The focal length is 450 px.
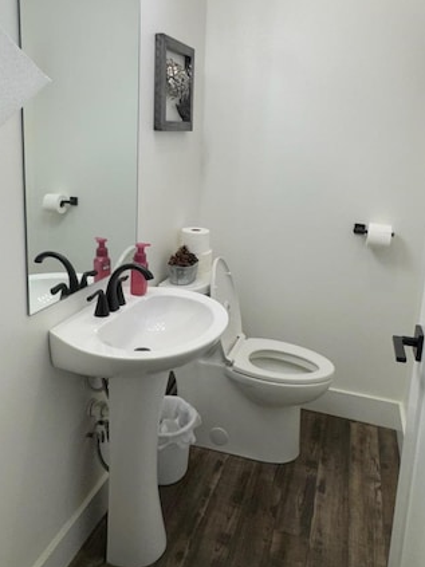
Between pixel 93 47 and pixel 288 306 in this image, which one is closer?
pixel 93 47

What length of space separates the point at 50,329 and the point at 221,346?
920 mm

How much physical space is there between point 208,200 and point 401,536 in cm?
169

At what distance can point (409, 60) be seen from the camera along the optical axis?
196 centimetres

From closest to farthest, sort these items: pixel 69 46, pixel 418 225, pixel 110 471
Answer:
pixel 69 46
pixel 110 471
pixel 418 225

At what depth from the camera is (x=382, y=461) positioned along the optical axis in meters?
2.27

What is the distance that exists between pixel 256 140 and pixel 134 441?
1.55m

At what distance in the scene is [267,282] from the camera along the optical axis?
2.50 m

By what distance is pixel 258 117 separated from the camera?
88.6 inches

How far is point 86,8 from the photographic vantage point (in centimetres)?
131

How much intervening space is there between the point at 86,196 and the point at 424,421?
3.82ft

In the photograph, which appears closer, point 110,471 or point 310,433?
point 110,471

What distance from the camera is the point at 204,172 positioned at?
243cm

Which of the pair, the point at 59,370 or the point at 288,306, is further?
the point at 288,306

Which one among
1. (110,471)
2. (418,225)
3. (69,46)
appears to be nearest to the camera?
(69,46)

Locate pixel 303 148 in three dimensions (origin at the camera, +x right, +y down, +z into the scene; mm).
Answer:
(460, -703, 2224)

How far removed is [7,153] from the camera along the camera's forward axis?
108 cm

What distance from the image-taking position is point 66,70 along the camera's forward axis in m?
1.27

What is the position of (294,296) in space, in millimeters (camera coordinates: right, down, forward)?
(436, 48, 2478)

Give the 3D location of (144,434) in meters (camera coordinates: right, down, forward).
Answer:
(-0.22, 0.47, 1.52)

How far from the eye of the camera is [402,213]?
7.13 ft

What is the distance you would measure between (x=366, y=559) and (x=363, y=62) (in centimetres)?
203

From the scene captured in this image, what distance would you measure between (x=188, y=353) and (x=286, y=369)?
1088mm
